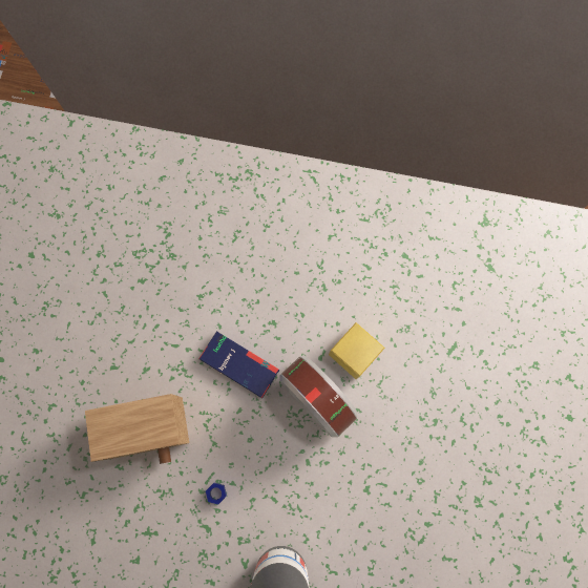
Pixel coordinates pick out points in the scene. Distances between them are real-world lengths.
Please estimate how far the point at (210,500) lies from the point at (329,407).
16.6cm

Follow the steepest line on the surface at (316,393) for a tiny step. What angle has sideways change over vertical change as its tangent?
86 degrees

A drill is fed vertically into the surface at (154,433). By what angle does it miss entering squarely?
0 degrees

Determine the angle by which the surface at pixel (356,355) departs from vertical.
90 degrees

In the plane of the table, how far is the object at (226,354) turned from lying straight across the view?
31 degrees

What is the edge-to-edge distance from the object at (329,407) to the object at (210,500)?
11.5cm

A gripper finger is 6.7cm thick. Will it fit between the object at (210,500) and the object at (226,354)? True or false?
True

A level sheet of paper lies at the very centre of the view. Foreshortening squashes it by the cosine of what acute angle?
12 degrees

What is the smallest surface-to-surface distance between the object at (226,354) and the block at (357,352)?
5.6cm

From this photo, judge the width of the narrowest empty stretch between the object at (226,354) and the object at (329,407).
1.4cm

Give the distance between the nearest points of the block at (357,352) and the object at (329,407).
2.4cm

